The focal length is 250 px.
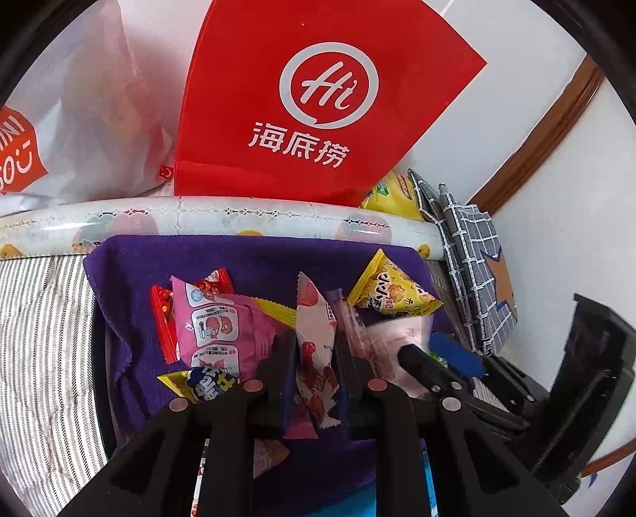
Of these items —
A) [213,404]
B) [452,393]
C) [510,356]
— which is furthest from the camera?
[510,356]

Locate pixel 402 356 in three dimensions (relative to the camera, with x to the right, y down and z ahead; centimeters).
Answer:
(6.0, 5.5, 15.2)

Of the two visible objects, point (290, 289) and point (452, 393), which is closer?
point (452, 393)

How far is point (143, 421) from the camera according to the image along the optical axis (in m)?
0.107

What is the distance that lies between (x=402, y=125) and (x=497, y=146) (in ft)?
1.402

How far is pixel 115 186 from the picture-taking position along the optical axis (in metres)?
0.153

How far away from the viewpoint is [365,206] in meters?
0.305

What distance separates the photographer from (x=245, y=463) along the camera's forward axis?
4.6 centimetres

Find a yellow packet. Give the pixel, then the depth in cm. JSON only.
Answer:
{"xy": [393, 290], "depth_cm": 22.6}

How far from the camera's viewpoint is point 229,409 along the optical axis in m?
0.064

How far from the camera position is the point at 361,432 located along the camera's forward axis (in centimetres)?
6.6

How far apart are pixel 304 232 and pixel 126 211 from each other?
15.6 cm

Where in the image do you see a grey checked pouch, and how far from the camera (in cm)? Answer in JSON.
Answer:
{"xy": [472, 270], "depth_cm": 30.3}

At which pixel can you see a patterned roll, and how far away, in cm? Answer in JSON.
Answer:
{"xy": [246, 217], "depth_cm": 19.3}

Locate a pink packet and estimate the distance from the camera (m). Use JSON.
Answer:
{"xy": [214, 330], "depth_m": 0.115}

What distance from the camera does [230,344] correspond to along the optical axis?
4.42 inches

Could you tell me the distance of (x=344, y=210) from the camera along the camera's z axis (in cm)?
25.1

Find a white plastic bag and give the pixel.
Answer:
(87, 119)

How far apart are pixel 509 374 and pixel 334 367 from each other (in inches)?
6.41

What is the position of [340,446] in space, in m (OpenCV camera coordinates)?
(0.022, 0.137, 0.162)

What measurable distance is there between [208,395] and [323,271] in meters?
0.161

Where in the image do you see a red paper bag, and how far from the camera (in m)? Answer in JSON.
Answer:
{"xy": [318, 99], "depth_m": 0.164}

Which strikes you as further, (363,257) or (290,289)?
(363,257)
